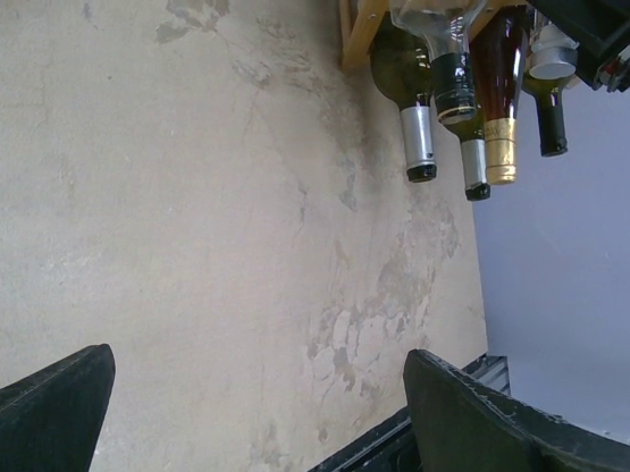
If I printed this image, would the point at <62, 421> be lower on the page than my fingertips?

yes

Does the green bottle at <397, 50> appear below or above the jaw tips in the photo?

above

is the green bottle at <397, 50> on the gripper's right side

yes

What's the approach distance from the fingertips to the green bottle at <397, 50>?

37.4 cm

